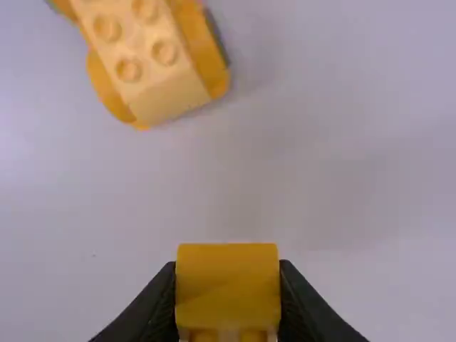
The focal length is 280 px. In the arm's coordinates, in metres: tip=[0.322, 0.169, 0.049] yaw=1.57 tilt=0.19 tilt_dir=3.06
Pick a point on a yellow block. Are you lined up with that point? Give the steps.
Yellow block: at (228, 295)
Spot straight below the gripper: (230, 276)
Gap right in the picture ≈ -0.001 m
Gap up in the picture ≈ 0.002 m
Picture right, in the arm's axes = (cos(yaw), sin(yaw)) = (cos(1.57), sin(1.57)) = (0.001, 1.000)
Picture up, in the arm's axes = (-sin(yaw), cos(yaw)) = (-1.000, 0.001)
Move = gap right × picture right + gap up × picture up = -0.001 × (0.001, 1.000) + 0.002 × (-1.000, 0.001) = (-0.002, -0.001) m
Goal = tip + move = (0.322, 0.169) + (-0.002, -0.001) = (0.320, 0.168) m
Distance to move = √((-0.002)² + (-0.001)²) = 0.002 m
Lined up (within 0.02 m)? 0.002 < 0.02, so yes
